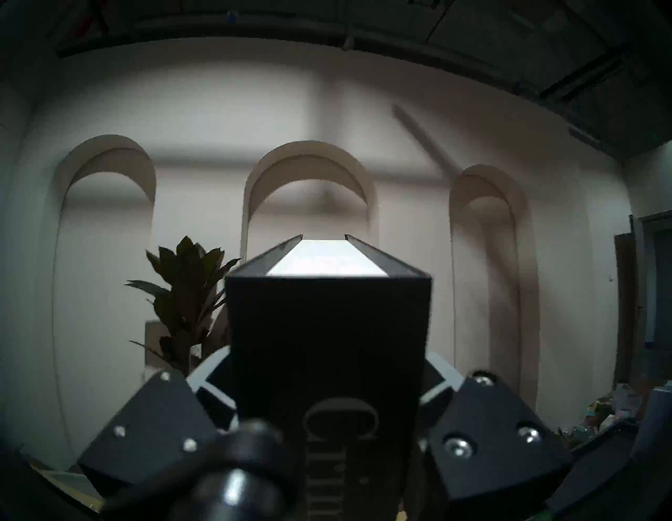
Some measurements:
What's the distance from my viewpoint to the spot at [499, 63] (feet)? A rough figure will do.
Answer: 10
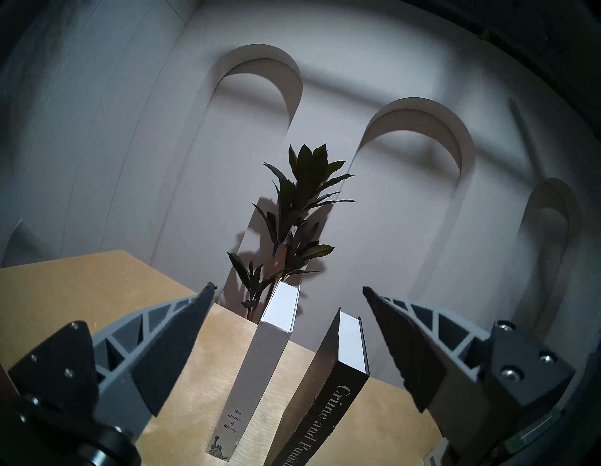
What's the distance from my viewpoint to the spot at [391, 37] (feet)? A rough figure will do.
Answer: 5
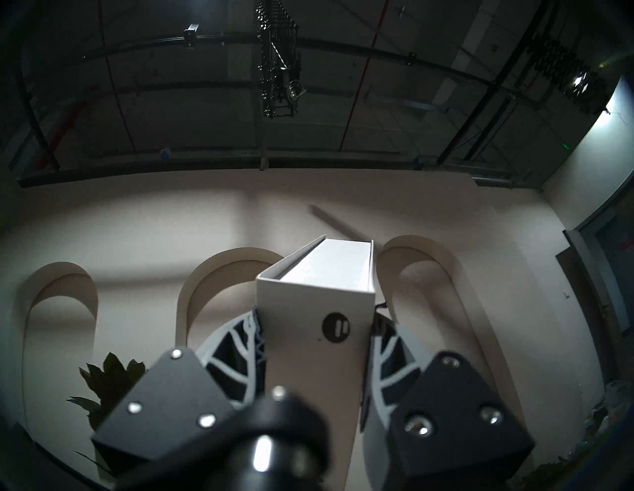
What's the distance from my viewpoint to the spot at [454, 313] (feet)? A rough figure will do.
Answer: 6
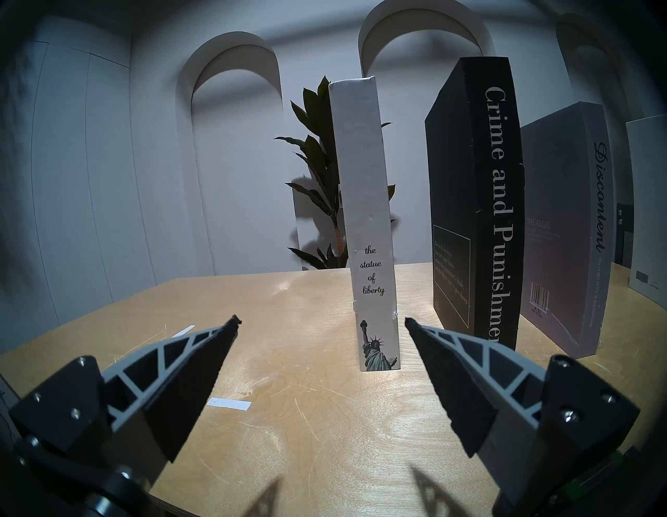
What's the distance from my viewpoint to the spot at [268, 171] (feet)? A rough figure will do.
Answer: 6
